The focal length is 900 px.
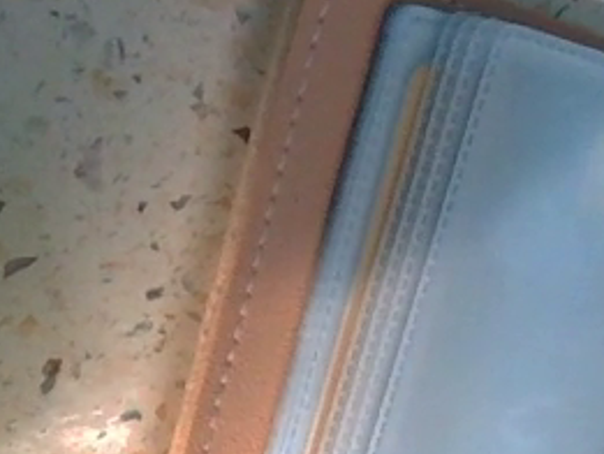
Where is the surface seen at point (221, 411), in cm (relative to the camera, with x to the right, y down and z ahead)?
(-1.0, 2.2, 10.9)

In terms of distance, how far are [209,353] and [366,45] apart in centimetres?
4.0

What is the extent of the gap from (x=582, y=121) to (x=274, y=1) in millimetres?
45

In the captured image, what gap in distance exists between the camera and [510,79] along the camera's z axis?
111 millimetres

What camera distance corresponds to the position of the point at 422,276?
0.115 metres

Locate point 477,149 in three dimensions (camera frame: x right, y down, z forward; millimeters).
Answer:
(21, -10, 113)

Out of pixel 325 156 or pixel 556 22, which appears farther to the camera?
pixel 556 22

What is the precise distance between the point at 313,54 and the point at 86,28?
26 mm

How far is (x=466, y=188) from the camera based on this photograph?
0.114 m

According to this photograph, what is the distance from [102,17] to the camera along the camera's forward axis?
9.2cm

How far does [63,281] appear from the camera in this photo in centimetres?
9.8

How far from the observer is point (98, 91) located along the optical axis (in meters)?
0.094

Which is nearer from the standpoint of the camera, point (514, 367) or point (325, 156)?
point (325, 156)

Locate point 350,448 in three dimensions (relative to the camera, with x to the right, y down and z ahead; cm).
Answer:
(0.6, 2.9, 11.8)

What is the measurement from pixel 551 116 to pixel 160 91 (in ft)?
0.166

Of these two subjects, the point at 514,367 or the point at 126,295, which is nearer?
the point at 126,295

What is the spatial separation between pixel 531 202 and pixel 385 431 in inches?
1.39

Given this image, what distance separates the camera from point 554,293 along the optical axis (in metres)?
0.128

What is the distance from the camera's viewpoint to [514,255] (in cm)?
12.1

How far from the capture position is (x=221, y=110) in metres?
0.104

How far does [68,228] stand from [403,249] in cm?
4.2
